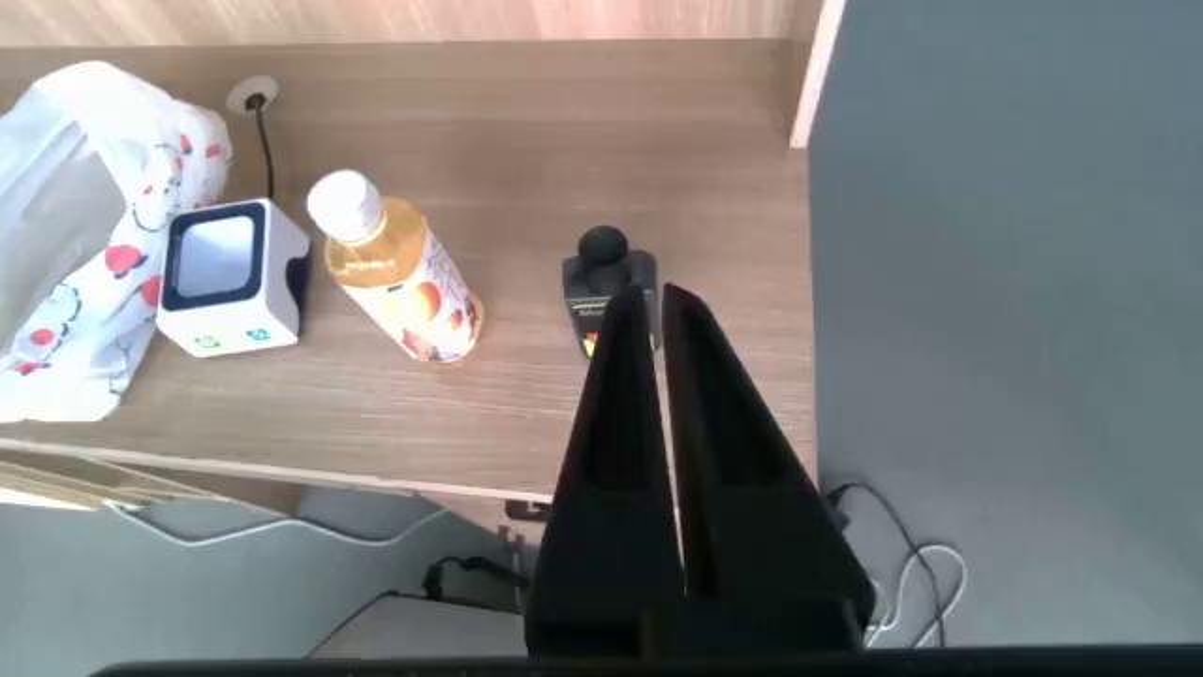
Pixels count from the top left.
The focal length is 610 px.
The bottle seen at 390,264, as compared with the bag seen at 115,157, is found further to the right in the image.
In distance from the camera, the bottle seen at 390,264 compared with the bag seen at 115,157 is closer.
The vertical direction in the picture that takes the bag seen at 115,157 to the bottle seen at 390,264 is down.
